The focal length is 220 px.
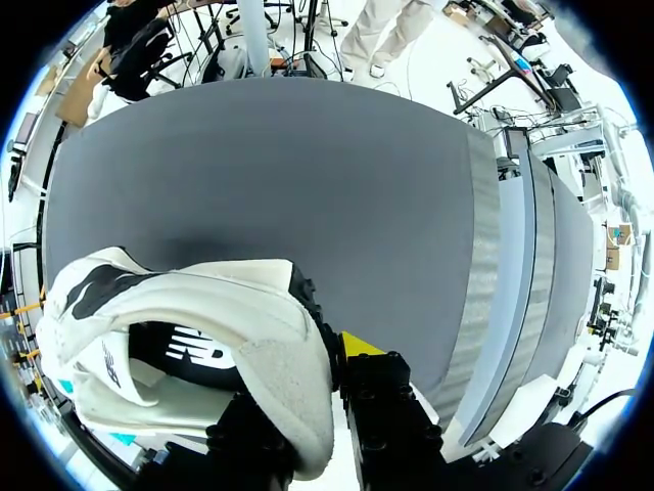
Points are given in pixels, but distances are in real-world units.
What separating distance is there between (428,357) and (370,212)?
36.4cm

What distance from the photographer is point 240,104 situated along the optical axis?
353 mm

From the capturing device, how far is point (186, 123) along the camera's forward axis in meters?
0.339

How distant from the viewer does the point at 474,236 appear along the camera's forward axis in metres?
0.427

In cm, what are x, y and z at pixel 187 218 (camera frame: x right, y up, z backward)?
(-26.5, 6.2, -35.3)

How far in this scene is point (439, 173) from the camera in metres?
0.410

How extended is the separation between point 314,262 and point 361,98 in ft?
1.201

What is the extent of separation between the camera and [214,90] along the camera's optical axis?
0.341m

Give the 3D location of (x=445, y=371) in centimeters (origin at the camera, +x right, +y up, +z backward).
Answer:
(31.3, -31.6, -43.4)

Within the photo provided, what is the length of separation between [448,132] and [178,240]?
2.141 feet

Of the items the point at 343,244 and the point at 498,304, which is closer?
the point at 343,244

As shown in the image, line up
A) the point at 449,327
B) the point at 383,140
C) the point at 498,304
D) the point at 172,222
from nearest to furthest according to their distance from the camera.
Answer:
the point at 172,222
the point at 383,140
the point at 449,327
the point at 498,304

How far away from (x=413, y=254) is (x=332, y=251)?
0.164 m

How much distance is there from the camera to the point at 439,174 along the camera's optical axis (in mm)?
410

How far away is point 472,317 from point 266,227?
0.528 metres

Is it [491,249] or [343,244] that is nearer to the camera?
[343,244]

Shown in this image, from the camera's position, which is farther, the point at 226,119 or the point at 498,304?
the point at 498,304

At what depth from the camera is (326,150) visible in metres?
0.379

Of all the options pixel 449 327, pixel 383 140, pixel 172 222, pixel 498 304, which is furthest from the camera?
pixel 498 304

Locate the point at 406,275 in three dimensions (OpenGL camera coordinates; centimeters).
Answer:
(16.2, -5.0, -40.8)

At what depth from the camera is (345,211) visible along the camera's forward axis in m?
0.389

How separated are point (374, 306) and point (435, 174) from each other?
312 mm

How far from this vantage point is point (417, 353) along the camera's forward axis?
0.420 metres
